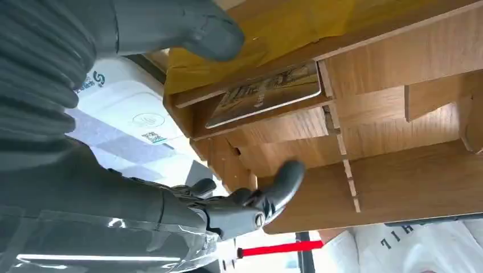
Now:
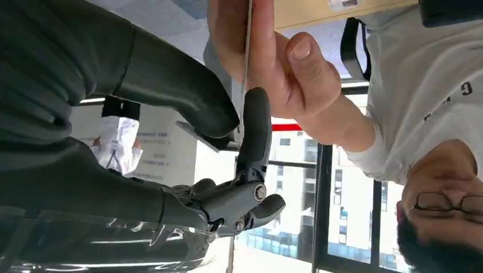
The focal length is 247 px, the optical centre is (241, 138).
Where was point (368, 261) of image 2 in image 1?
out of view
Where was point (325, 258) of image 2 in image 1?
out of view
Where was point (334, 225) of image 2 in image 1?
out of view
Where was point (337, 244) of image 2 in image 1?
out of view
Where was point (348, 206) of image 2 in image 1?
out of view
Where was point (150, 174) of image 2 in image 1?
out of view
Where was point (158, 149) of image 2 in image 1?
out of view
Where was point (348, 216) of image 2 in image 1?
out of view
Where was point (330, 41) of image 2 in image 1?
hidden
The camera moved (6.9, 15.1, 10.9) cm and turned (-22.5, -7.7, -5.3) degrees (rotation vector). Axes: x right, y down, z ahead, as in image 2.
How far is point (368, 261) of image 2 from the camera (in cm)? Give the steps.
In image 1: out of view, so can't triangulate
Depth ~ 282.7 cm
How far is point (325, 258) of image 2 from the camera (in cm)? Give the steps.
In image 1: out of view, so can't triangulate
Depth ~ 298.9 cm
